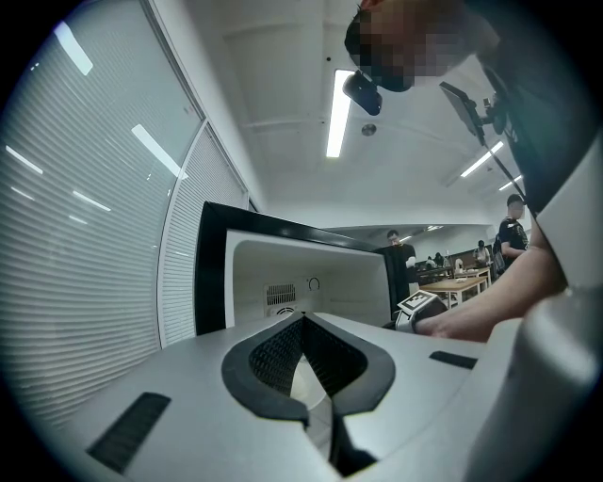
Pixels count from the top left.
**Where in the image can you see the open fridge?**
(283, 274)

